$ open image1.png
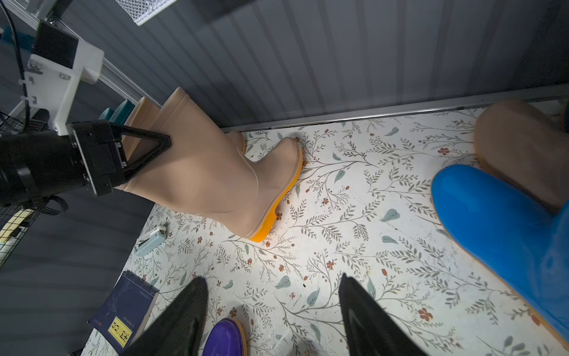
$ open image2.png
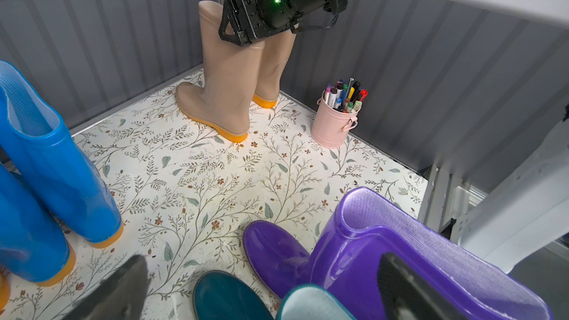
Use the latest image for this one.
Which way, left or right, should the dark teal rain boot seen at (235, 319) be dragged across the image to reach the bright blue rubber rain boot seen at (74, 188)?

Left.

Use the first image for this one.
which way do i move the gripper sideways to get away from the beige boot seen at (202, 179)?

Right.

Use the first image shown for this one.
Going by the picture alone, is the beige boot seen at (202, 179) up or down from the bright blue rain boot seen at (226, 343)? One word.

Up.

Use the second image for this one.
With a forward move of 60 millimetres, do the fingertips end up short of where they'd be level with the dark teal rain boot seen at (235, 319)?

Yep.

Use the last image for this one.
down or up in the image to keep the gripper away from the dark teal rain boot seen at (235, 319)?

Up.

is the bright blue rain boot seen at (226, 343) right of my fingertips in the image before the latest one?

Nope.

